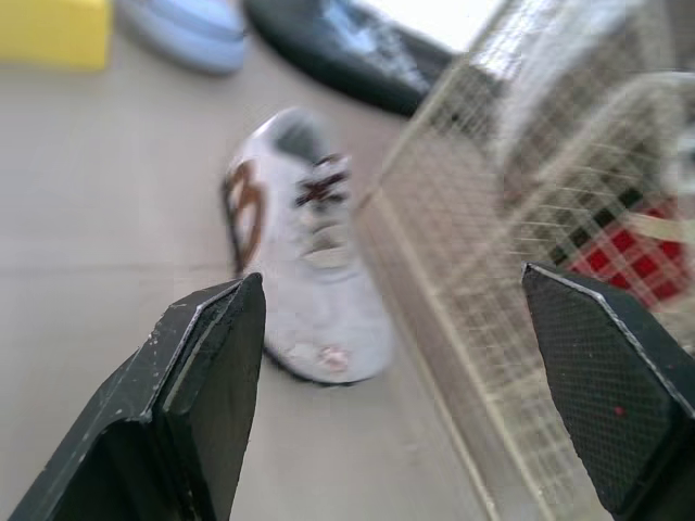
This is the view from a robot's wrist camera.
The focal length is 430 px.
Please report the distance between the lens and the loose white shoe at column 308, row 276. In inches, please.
From the lens, the loose white shoe at column 308, row 276 is about 9.9 in away.
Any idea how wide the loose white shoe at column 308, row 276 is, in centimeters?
The true width of the loose white shoe at column 308, row 276 is 7.4 cm.
